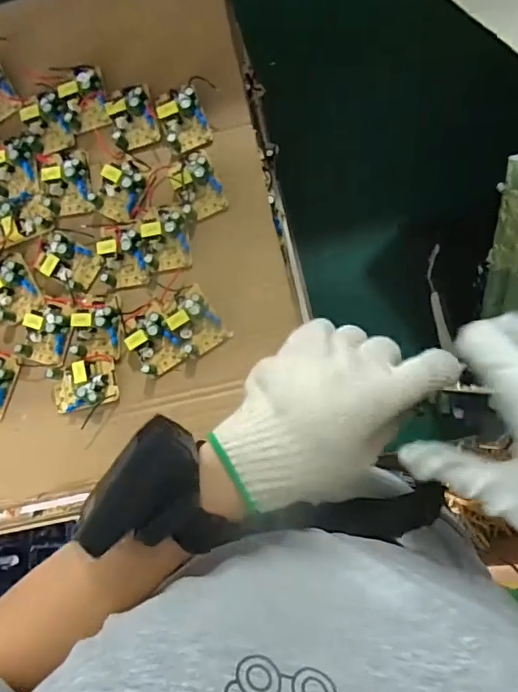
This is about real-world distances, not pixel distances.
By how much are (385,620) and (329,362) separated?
0.416 feet

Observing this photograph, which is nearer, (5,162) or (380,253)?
(5,162)

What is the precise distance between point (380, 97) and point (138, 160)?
241mm

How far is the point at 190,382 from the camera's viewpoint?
1.272 feet

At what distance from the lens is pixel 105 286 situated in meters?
0.399

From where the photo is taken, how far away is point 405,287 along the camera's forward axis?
0.485 meters

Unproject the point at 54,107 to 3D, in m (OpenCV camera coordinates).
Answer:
(-0.166, -0.193, 0.403)

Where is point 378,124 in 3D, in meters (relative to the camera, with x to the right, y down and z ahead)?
(0.115, -0.215, 0.482)

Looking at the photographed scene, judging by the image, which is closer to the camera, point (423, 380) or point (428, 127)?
point (423, 380)

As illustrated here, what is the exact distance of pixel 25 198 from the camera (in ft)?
1.322

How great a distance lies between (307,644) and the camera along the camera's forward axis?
0.648ft

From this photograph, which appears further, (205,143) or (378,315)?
(378,315)

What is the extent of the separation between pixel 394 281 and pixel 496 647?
34.5 centimetres

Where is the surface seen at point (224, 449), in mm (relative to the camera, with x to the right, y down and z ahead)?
(-19, 56, 270)

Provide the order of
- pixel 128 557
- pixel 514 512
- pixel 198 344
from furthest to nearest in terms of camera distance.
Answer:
pixel 198 344, pixel 128 557, pixel 514 512

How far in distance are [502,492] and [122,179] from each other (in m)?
0.335

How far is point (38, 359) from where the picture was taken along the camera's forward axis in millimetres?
394

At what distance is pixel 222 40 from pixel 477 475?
37.4cm

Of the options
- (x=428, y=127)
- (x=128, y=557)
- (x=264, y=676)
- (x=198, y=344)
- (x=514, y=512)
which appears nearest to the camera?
(x=264, y=676)

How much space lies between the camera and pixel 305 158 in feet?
1.616

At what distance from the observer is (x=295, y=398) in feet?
0.889

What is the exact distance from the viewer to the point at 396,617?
0.708ft

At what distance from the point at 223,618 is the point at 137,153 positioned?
1.118 feet
